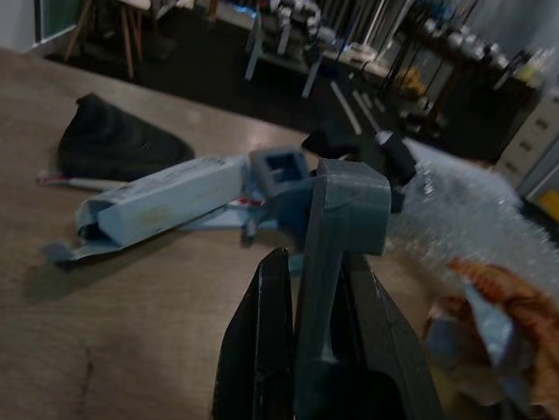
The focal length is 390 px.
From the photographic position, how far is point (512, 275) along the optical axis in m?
0.278

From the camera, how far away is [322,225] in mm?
71

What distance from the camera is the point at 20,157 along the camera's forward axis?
11.60 inches

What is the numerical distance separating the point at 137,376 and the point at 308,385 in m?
0.152

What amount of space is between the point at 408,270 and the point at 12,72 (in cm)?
42.9

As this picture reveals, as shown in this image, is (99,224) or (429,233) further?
(429,233)

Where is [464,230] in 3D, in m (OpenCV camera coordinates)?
(0.156, 0.017, 0.332)

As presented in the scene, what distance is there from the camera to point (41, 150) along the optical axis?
310 millimetres

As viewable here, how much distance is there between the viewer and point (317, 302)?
0.072 metres

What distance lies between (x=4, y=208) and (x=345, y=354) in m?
0.262

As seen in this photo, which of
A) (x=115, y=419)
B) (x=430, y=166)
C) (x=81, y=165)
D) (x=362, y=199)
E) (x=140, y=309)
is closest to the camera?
(x=362, y=199)

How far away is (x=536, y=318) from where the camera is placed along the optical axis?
23.1 cm

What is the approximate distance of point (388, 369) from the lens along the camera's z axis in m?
0.064

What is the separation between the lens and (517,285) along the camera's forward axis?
0.856 ft

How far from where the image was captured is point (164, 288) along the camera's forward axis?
24.3 cm

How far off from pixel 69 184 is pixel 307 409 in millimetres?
274

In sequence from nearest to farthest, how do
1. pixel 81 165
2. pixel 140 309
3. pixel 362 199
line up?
pixel 362 199
pixel 140 309
pixel 81 165

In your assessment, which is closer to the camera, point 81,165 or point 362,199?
point 362,199

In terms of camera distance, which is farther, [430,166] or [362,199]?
[430,166]

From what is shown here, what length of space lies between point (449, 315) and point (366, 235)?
24.8cm

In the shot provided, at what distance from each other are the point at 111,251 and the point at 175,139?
15.1 cm

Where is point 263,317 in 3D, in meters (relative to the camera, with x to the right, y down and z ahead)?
(-0.003, 0.021, 0.076)

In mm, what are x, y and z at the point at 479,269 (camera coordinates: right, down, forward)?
(137, 41, 270)
